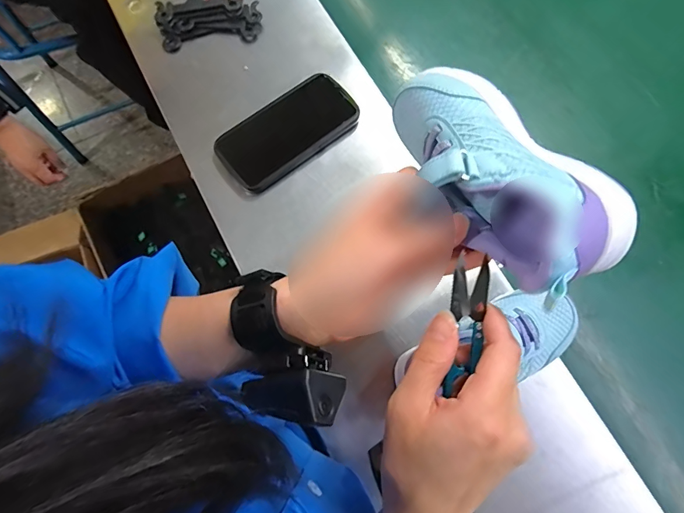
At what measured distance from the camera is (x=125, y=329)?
28.3cm

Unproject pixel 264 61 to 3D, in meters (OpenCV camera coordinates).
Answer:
(-0.095, -0.240, 0.503)

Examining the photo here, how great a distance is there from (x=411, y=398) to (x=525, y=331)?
0.187 metres

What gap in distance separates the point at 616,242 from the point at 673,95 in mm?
434

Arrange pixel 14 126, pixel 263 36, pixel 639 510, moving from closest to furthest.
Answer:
1. pixel 639 510
2. pixel 263 36
3. pixel 14 126

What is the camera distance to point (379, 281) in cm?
25.7

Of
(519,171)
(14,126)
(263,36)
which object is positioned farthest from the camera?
(14,126)

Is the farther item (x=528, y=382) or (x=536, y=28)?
(x=536, y=28)

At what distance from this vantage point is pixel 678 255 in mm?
461

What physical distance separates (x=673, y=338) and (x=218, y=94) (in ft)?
1.870

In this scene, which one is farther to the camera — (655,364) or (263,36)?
(263,36)

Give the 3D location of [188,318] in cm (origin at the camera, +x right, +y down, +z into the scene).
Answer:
(-10.3, 4.1, 28.4)

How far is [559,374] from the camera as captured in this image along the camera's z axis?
40.3cm

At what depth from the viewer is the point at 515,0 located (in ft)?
1.788

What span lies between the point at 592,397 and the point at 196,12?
630mm

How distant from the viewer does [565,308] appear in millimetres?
382

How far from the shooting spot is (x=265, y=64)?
500 millimetres

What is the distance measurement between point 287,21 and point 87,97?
3.530 feet

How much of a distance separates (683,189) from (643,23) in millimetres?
236

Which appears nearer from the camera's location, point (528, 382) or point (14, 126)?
point (528, 382)

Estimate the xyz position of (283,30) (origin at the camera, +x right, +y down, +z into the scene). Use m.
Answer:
(-0.073, -0.282, 0.508)

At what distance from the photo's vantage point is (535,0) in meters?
0.545

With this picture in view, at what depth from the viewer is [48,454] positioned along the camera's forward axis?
0.145 metres
